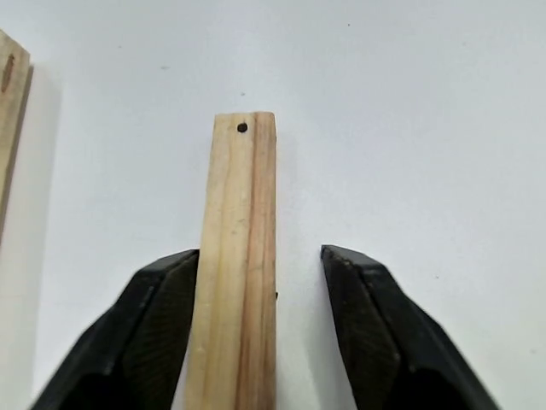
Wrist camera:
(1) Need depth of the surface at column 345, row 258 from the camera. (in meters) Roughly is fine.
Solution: 0.08 meters.
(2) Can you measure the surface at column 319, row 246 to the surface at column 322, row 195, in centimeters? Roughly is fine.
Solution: 2 centimeters.
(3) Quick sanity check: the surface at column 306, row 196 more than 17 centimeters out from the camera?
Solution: No.
